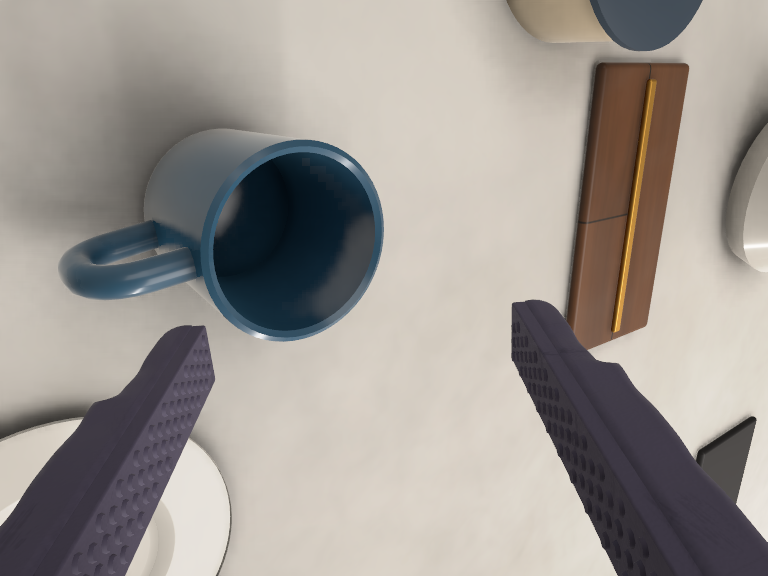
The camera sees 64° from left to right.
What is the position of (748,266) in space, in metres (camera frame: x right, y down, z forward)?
(0.351, -0.021, 0.597)

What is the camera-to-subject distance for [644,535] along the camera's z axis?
87 millimetres

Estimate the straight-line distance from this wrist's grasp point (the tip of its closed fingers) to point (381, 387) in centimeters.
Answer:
18.8

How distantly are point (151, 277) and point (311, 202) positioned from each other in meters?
0.087

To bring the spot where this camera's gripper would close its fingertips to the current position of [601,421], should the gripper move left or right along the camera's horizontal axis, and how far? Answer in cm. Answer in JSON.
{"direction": "right", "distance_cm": 4.5}

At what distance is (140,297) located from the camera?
0.254 metres

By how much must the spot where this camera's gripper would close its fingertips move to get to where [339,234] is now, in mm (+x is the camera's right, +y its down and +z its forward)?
(-12, -36, 79)

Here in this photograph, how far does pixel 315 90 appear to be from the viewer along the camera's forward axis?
0.275 m

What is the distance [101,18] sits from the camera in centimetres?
21.8

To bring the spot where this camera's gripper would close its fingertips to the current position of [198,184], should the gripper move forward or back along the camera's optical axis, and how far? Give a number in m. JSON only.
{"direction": "forward", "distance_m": 0.033}

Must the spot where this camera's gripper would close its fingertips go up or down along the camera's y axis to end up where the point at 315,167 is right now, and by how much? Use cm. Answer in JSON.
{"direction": "up", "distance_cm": 6.0}

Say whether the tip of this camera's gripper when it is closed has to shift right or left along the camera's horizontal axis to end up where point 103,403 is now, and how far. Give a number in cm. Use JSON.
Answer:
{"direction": "left", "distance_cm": 5.1}

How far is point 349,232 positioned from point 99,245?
90mm

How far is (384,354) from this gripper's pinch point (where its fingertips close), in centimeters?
17.9

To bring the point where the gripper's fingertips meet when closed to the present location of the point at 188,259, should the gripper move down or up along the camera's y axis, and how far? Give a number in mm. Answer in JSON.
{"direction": "up", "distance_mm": 23}

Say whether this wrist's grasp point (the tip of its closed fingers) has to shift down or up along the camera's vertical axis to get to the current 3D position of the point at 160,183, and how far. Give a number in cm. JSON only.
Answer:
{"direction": "up", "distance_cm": 5.3}

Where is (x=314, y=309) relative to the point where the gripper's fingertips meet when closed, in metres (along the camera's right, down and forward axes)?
(-0.020, -0.006, 0.066)

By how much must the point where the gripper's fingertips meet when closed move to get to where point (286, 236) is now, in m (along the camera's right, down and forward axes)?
(-0.037, -0.037, 0.108)

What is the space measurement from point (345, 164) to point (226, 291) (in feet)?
0.244

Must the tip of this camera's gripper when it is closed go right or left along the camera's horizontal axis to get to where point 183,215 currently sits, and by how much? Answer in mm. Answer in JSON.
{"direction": "left", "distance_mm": 60}
